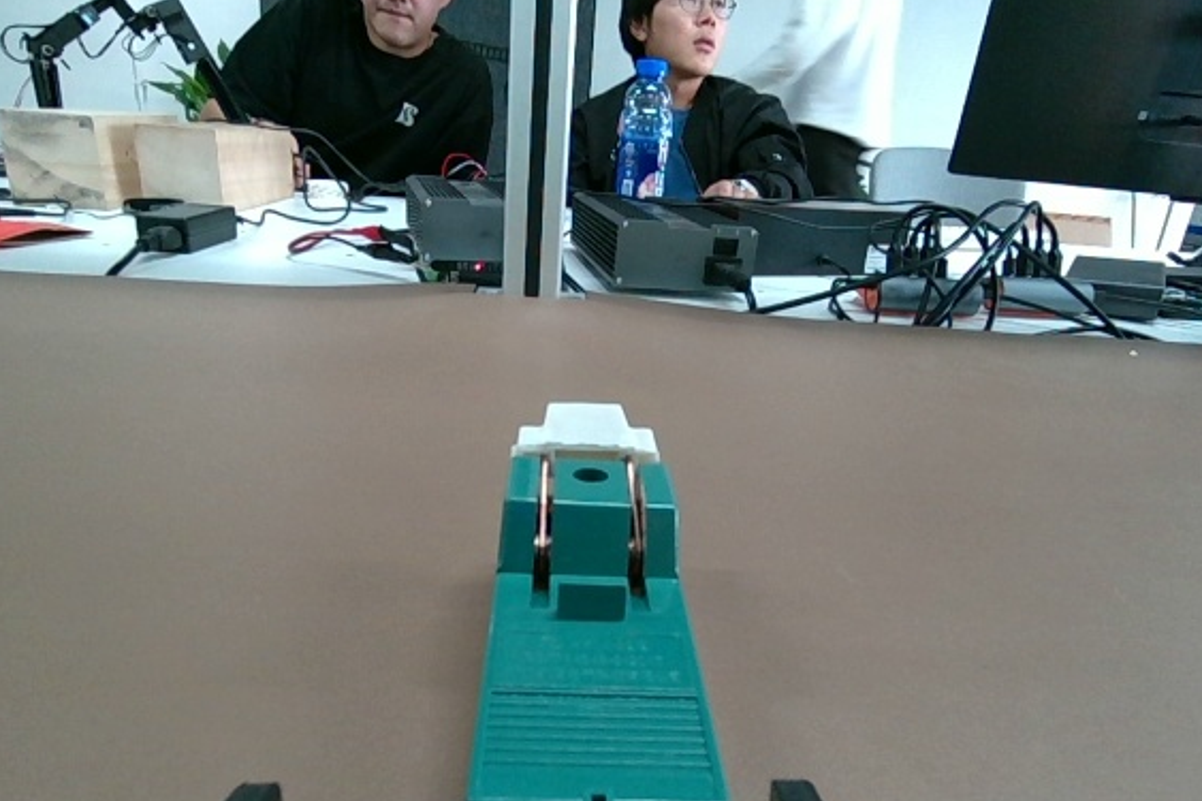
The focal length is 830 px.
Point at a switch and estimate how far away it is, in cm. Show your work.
Location: (594, 673)
Opposite edges: (483, 661), (700, 673)
Span in pixels = √((700 − 483)² + (673 − 661)²) = 217 px
True span ≈ 4.1 cm
Depth = focal length × true span / span in pixels = 830 × 4.1 / 217 = 15.7 cm
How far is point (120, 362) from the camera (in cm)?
40.5
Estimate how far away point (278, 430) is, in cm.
33.7
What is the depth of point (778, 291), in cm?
73.3
